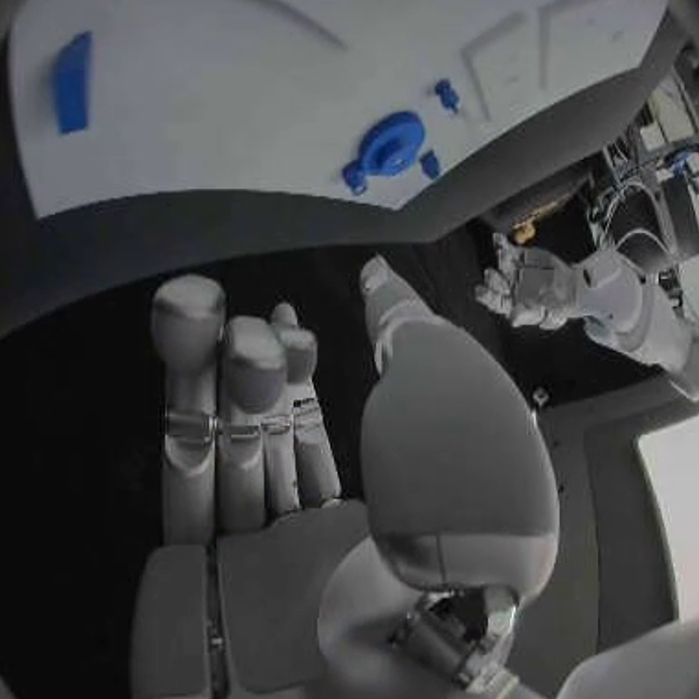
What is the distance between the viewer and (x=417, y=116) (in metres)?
0.163

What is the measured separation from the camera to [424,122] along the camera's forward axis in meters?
0.177

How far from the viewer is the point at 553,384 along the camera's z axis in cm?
253.3

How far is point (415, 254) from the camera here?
144.1cm

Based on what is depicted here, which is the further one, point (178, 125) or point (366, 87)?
point (366, 87)

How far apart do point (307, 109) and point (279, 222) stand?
13.5cm

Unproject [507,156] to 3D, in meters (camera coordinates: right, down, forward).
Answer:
(0.254, -0.249, 0.310)

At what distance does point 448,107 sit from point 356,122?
68 millimetres

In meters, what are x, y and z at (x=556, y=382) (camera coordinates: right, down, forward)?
(2.606, 0.303, 2.485)

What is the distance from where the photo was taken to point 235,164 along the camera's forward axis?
141mm

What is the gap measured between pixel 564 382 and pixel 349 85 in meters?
3.529

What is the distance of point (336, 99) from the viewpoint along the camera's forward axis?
0.128 m

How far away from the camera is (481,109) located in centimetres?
17.4

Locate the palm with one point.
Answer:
(257, 435)

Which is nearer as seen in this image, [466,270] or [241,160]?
[241,160]

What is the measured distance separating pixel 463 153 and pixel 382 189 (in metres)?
0.108

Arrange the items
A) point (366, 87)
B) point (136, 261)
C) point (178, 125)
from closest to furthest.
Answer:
point (178, 125) < point (366, 87) < point (136, 261)

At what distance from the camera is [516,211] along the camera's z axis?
111.0cm
